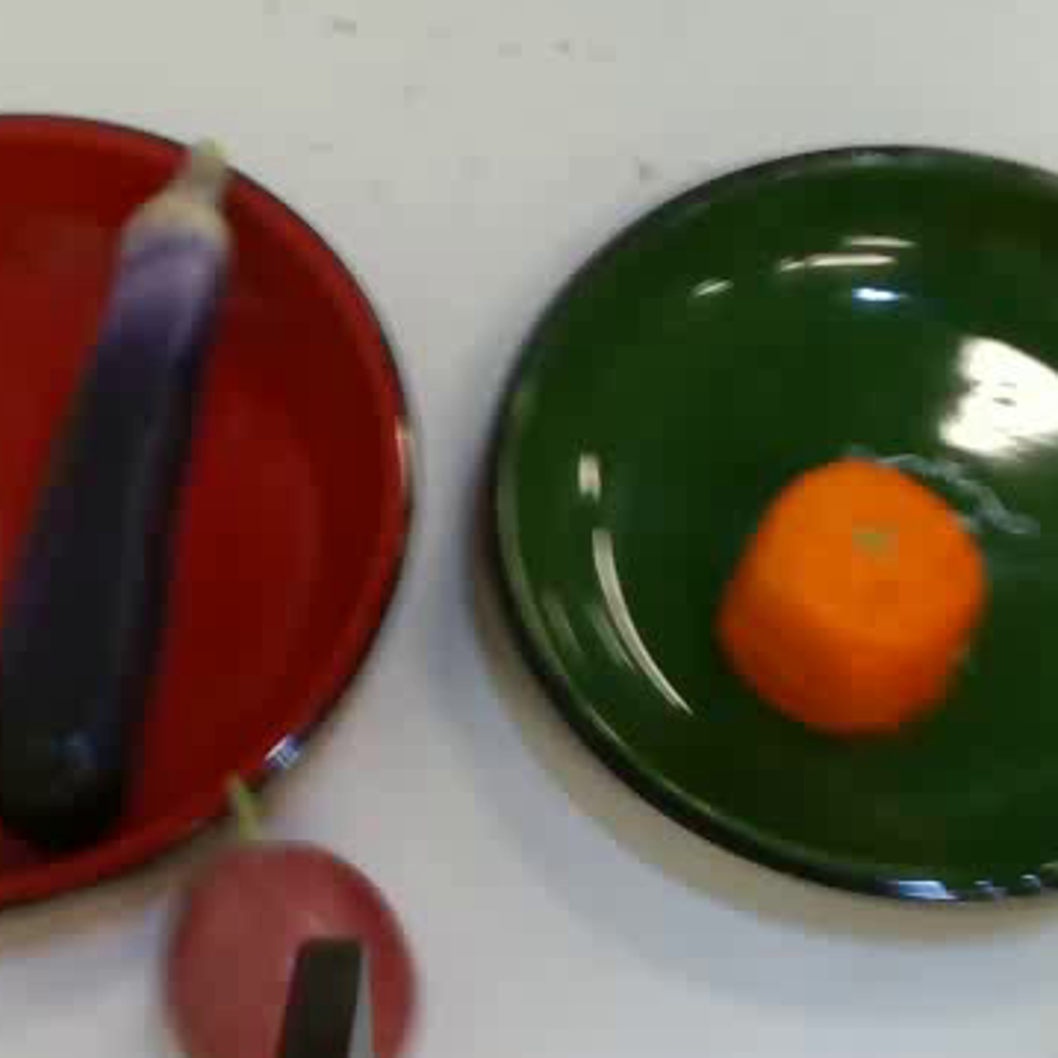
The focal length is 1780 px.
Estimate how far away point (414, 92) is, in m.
0.57
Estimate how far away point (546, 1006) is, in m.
0.45
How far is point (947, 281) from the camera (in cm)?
51.9
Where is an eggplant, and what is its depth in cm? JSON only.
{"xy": [83, 617], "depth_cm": 46.2}
